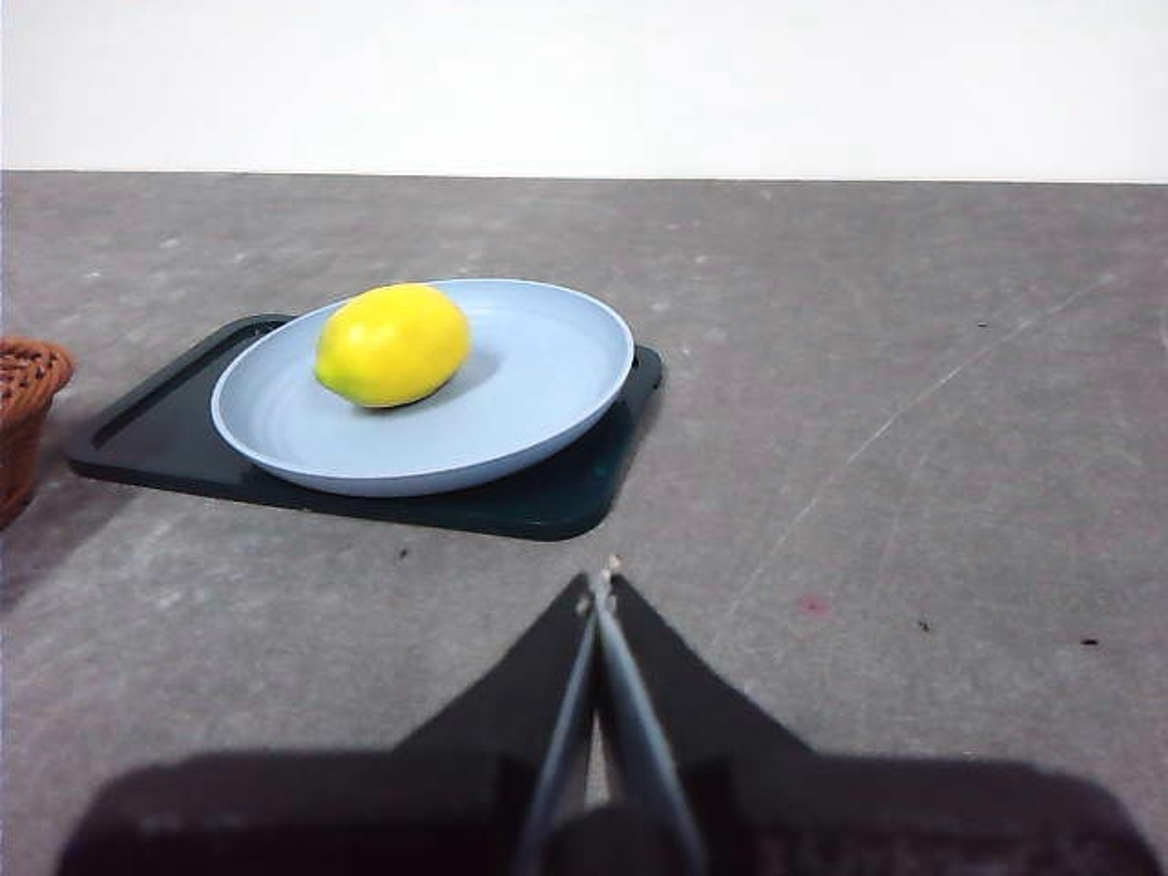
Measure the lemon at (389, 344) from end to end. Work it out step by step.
True size ≈ 7.1 cm
Endpoints: (318, 344), (469, 344)
Size in pixels = 469 - 318 = 151 px
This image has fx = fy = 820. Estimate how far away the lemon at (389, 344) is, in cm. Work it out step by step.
Distance = focal length × true size / size in pixels = 820 × 7.1 / 151 = 38.6 cm
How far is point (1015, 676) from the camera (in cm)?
26.6
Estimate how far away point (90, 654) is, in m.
0.293
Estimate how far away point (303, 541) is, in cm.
34.1
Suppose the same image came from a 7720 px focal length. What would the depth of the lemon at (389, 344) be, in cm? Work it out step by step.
Distance = focal length × true size / size in pixels = 7720 × 7.1 / 151 = 363.0 cm
